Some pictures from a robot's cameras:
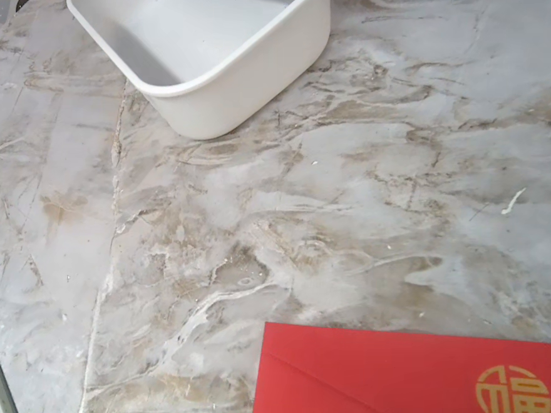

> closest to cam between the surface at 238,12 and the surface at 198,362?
The surface at 198,362
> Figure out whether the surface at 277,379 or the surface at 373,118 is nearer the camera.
The surface at 277,379
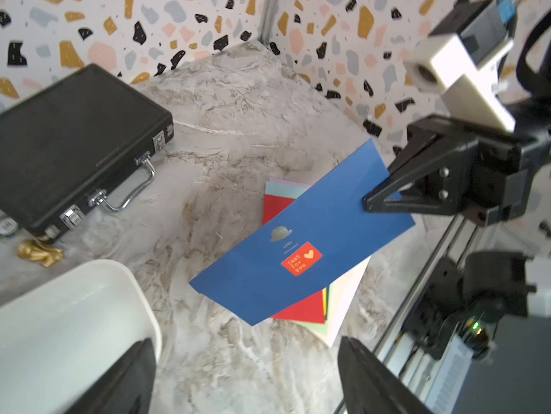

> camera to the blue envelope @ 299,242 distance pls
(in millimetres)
243 mm
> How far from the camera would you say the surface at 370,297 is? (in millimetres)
467 mm
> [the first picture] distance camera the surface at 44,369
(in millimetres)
265 mm
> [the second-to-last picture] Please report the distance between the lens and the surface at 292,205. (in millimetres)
294 mm
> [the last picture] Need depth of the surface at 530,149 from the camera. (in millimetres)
194 mm
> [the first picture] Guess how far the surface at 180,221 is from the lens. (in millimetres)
308 mm
